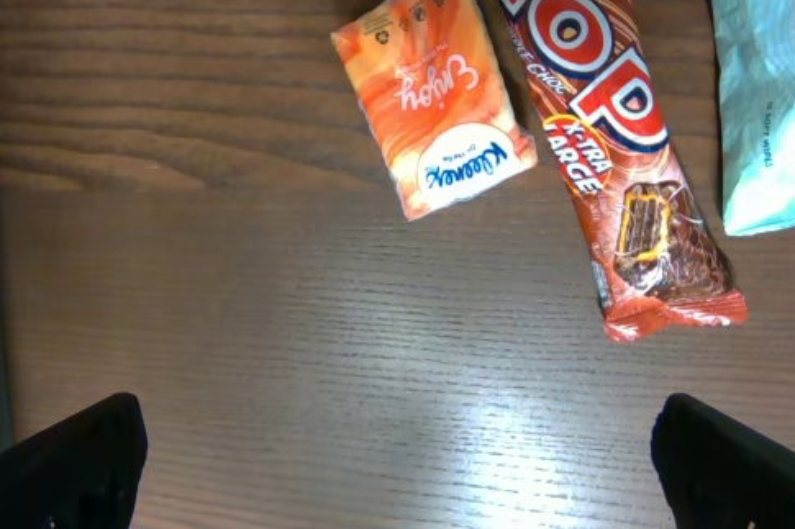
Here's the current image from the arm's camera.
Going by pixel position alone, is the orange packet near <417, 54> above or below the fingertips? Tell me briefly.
The orange packet near <417, 54> appears above the fingertips in the picture.
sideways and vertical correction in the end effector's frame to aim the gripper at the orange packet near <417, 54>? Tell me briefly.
Shift 0.7 cm right and 4.7 cm up.
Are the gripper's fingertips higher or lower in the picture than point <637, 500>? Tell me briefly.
The gripper's fingertips are higher in the picture.
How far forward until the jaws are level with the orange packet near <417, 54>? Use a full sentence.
The orange packet near <417, 54> lies ahead of the gripper tips, along the gripper axis, by 12.1 cm.
